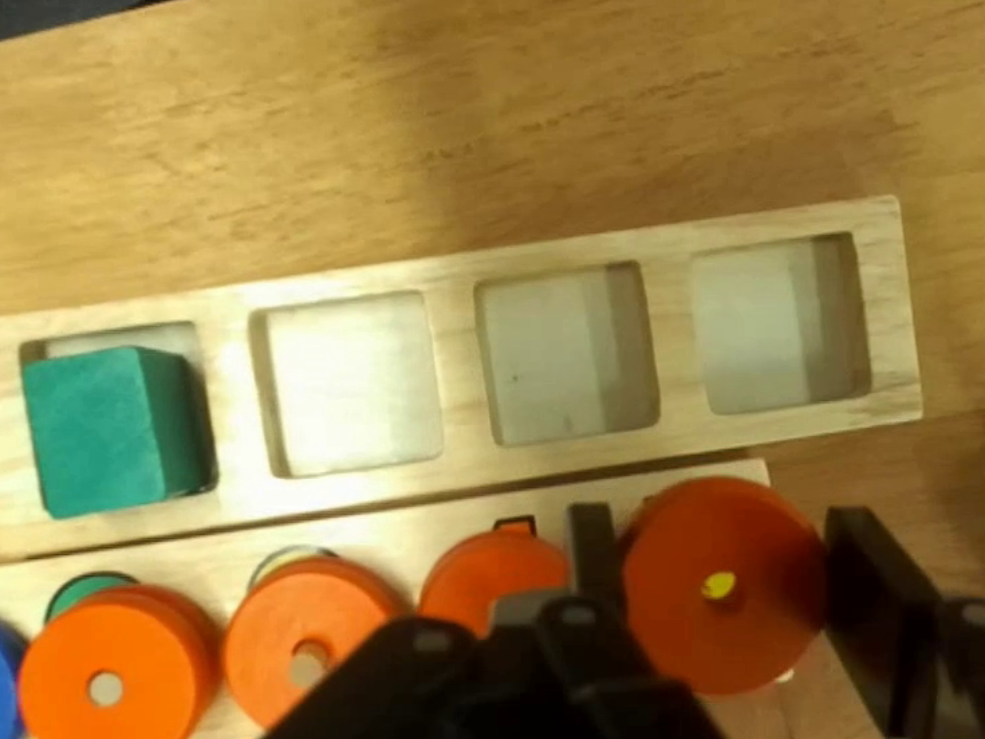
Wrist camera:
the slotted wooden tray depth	22 centimeters
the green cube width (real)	3 centimeters
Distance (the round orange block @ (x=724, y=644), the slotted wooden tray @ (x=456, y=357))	10 centimeters
